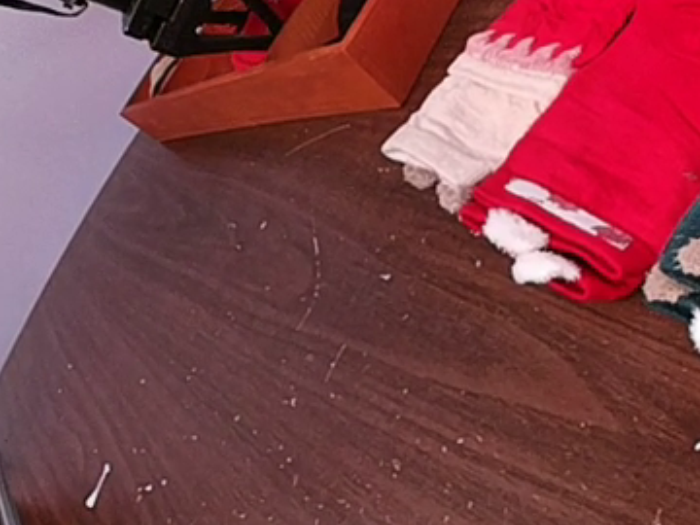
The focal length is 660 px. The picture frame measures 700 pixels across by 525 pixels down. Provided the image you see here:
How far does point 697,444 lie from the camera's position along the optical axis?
6.54 inches

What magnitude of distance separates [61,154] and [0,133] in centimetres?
7.4

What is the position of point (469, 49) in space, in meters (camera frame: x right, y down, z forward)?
(0.058, -0.107, 0.316)

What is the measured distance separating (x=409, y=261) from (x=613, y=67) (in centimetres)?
12.1

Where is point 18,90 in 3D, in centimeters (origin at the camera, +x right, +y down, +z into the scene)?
(-36.0, -19.3, 64.6)

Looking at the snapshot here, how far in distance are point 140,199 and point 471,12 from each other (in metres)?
0.343

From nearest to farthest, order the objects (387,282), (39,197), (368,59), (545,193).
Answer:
(545,193)
(387,282)
(368,59)
(39,197)

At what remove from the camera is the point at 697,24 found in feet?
0.747

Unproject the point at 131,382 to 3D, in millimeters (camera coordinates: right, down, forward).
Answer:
(-145, 77, 415)

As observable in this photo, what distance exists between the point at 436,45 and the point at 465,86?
7.6cm

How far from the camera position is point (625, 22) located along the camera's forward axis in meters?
0.260

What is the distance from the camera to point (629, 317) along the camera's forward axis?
202 mm

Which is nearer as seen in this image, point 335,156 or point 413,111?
point 413,111

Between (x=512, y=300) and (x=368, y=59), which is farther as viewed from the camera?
(x=368, y=59)

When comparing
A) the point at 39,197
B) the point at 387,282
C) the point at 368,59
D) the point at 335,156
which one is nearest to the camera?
the point at 387,282

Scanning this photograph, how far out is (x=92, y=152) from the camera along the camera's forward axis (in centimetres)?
70.6

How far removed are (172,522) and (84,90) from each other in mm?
537

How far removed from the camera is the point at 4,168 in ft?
2.147

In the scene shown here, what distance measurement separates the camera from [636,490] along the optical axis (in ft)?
0.563

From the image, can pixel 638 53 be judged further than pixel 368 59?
No

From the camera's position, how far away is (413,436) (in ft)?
0.784

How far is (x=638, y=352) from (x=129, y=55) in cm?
67.0

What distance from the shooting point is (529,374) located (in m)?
0.219
